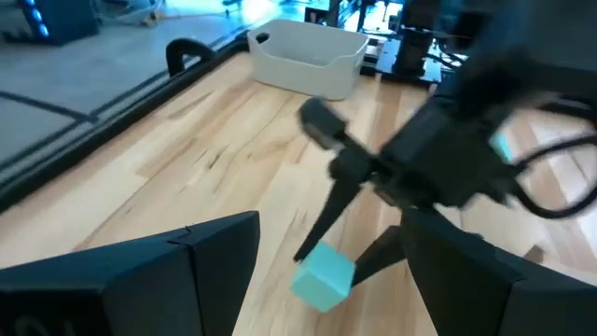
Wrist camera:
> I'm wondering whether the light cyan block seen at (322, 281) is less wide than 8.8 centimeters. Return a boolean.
true
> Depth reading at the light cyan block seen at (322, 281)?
around 20.3 centimeters
